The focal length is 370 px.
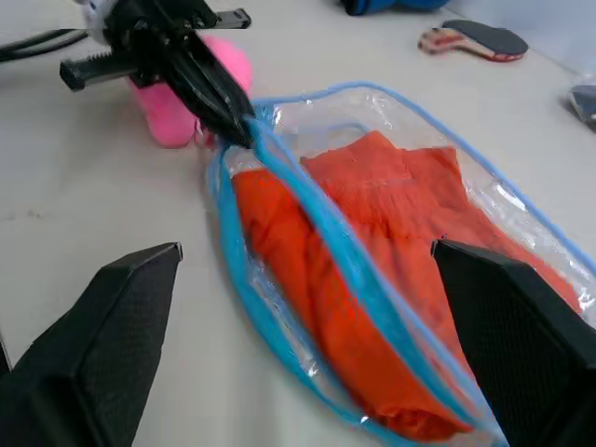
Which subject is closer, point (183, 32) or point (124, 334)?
point (124, 334)

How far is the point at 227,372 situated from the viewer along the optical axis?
0.178 m

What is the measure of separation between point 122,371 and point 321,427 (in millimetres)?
129

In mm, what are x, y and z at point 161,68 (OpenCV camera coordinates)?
(-78, -92, 218)

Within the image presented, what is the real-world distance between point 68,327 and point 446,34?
0.598 m

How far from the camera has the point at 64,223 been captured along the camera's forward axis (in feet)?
0.731

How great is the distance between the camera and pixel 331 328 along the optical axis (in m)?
0.181

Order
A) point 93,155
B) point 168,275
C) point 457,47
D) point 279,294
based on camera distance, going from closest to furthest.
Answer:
1. point 168,275
2. point 279,294
3. point 93,155
4. point 457,47

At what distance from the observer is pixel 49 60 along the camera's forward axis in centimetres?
32.6

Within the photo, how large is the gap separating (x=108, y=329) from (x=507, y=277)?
0.241 ft

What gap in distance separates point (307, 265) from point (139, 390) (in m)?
0.136

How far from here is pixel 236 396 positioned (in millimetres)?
171

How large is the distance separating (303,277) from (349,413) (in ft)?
0.229

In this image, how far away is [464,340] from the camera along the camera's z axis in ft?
0.281

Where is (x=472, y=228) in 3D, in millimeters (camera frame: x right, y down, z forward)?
(127, 4, 259)

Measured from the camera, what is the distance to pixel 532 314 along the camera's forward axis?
6.3 centimetres

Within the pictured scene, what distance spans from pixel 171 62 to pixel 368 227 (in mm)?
154

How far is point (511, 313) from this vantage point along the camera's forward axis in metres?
0.068

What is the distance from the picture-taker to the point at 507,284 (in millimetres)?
70

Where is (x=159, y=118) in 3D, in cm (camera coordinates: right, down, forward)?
(-9.7, -7.6, 26.6)

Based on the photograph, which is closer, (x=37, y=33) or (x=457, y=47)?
(x=37, y=33)

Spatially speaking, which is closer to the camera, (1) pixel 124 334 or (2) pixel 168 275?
(1) pixel 124 334

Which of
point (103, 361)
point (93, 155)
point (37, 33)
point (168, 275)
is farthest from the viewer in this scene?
point (37, 33)
